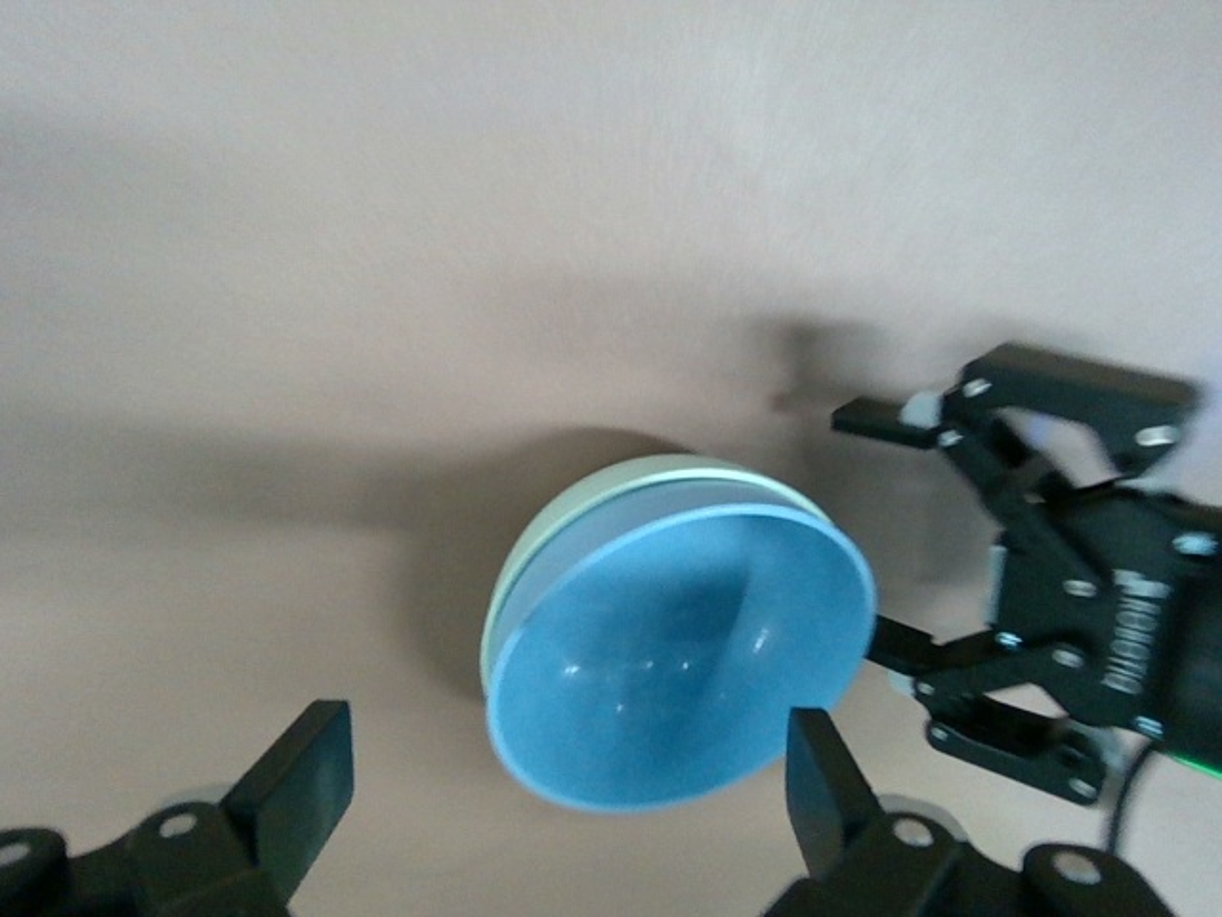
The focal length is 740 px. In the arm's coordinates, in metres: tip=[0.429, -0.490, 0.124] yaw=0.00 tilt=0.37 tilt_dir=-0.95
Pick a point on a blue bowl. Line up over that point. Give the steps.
Blue bowl: pixel (694, 610)
Spot straight below the gripper: (525, 557)
Offset right in the picture ≈ 0.069 m
Offset up in the picture ≈ -0.050 m
Picture right, in the arm's axes = (cos(yaw), sin(yaw)) = (cos(0.00), sin(0.00)) = (1.000, 0.000)
Picture up, in the arm's axes = (-sin(yaw), cos(yaw)) = (0.000, 1.000)
Move = offset right · picture right + offset up · picture up = 0.069 · (1.000, 0.000) + (-0.050) · (0.000, 1.000) = (0.069, -0.050) m
New position = tip + move = (0.429, -0.490) + (0.069, -0.050) = (0.498, -0.540) m
Length of the move = √(0.069² + (-0.050)²) = 0.085 m
Lined up before moving (within 0.02 m)? 0.085 ≥ 0.02, so no
